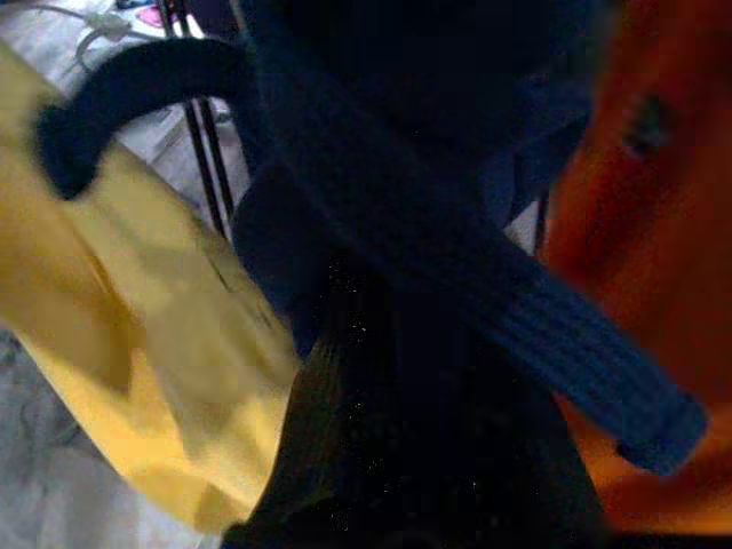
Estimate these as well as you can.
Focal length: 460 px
**How far away from the viewer does pixel column 452, row 398 sit?
Options: 3.4cm | 5.6cm**
5.6cm

**How far is pixel column 360, row 325 from pixel column 120, row 526?
Options: 82.6cm | 52.9cm | 128.8cm**
82.6cm

**What depth does the camera see pixel column 76, row 525 at?
Options: 34.5cm | 144.5cm | 16.9cm | 70.6cm**
70.6cm

**At what distance from the camera does pixel column 360, row 325 appear?
Options: 3.7cm | 6.2cm**
6.2cm

**Estimate the distance from the camera to pixel column 143, row 522.
Options: 145.4cm | 69.8cm | 302.9cm**
69.8cm

**Pixel column 120, row 526 vs pixel column 524, row 192, which is nearer the lens?
Options: pixel column 524, row 192 | pixel column 120, row 526**
pixel column 524, row 192

**depth from camera for pixel column 114, row 29
Options: 182.0cm | 486.6cm | 111.3cm | 297.6cm**
111.3cm

